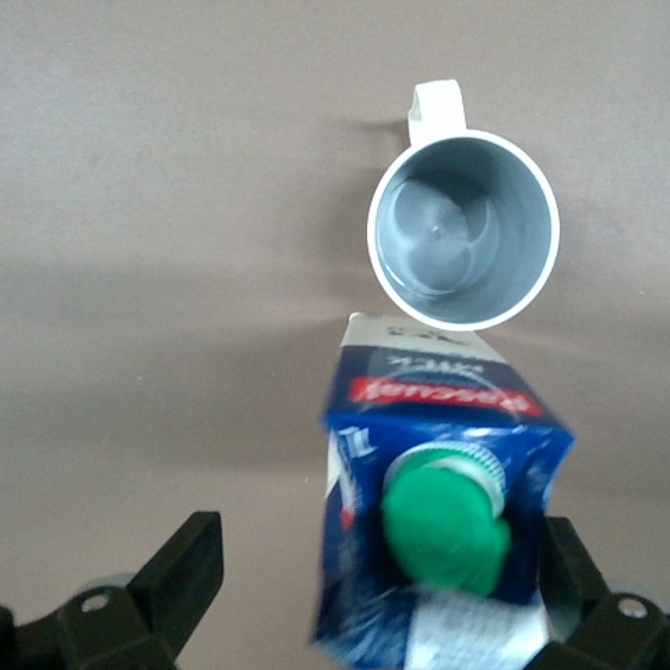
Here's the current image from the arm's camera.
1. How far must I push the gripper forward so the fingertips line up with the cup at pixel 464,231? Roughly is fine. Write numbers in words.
Sixteen centimetres
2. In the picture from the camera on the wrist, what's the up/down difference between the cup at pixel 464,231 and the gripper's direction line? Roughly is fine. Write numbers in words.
Eleven centimetres up
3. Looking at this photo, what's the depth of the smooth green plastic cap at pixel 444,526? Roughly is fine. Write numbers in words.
Fourteen centimetres
